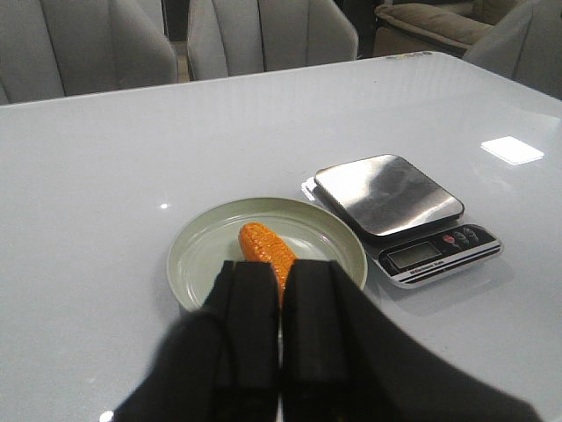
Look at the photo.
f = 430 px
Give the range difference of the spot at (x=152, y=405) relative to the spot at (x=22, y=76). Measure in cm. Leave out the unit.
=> -90.5
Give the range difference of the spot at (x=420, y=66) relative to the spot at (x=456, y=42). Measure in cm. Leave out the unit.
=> -54.9
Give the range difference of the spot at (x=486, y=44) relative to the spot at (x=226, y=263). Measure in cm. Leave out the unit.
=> 92.4
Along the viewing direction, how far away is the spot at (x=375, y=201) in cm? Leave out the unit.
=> 49.7
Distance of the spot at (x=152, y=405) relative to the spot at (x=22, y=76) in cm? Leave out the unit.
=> 110.2
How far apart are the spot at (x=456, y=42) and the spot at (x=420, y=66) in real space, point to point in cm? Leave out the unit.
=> 67.3
